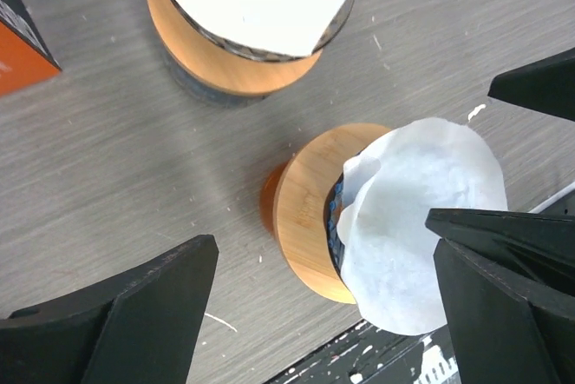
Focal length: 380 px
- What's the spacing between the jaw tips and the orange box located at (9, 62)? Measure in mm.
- 244 millimeters
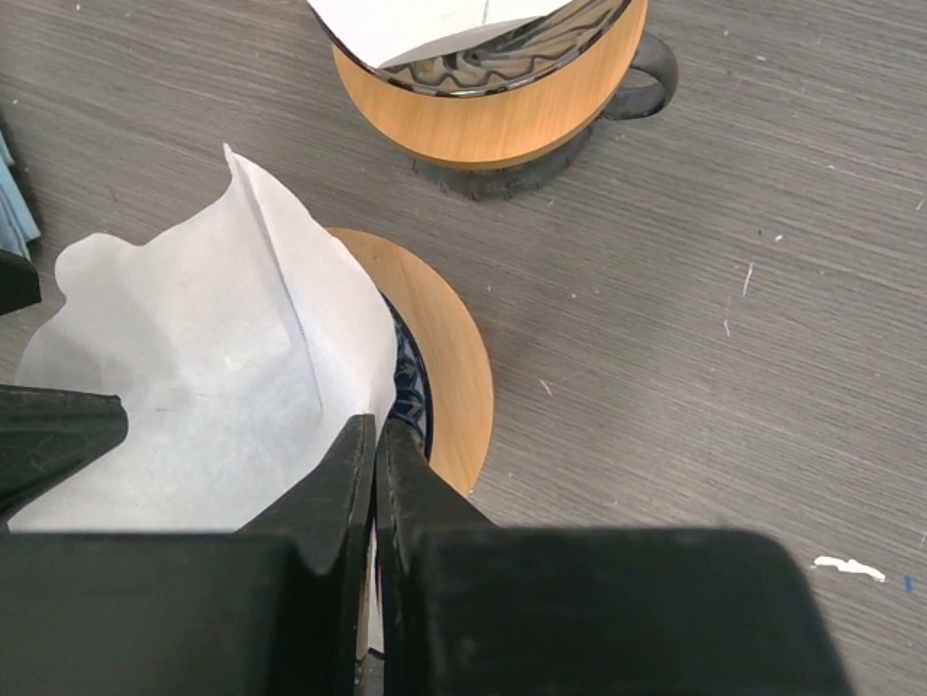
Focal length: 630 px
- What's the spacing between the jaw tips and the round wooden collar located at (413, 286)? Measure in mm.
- 74 millimeters
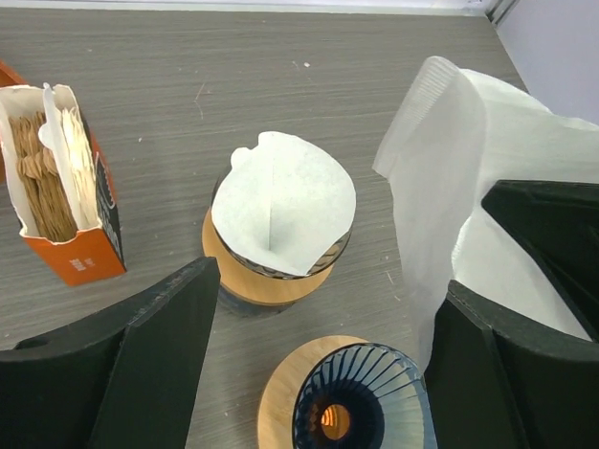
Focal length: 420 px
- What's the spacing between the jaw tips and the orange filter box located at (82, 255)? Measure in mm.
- 266 millimeters
